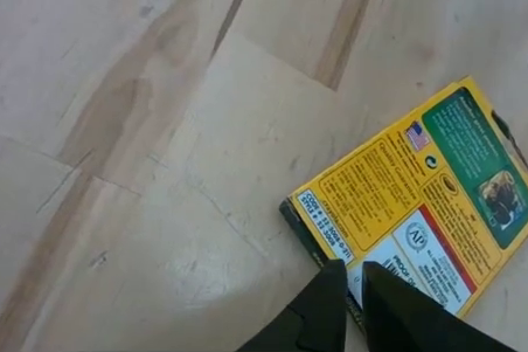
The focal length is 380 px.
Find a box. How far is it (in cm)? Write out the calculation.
Position in the image: (429, 204)
Edges: (372, 138), (480, 294)
Size in the image = sqrt((480 - 372)**2 + (294 - 138)**2) = 190 px
Actual size ~ 6.9 cm
Distance from the camera = focal length * actual size / size in the image = 380 * 6.9 / 190 = 13.8 cm
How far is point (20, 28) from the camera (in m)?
0.099
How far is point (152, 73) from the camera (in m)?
0.112
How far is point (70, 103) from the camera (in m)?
0.100
